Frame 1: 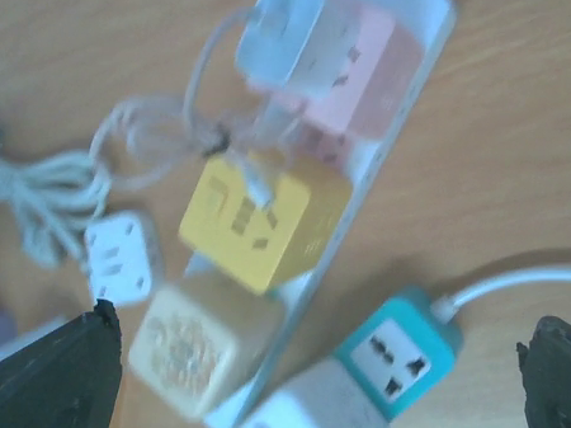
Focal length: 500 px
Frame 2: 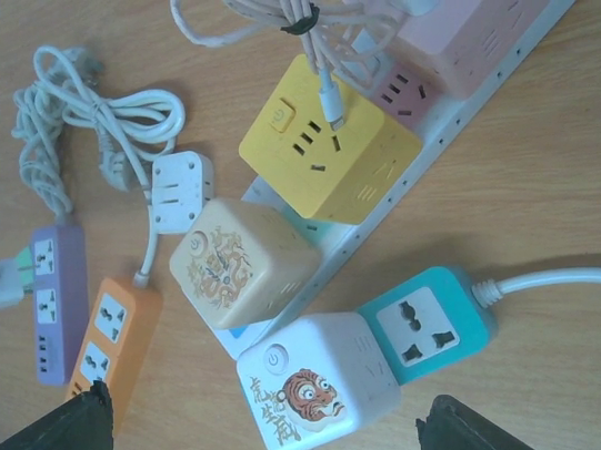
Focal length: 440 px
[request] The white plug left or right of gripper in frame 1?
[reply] Left.
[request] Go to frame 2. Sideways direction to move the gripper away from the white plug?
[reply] Right.
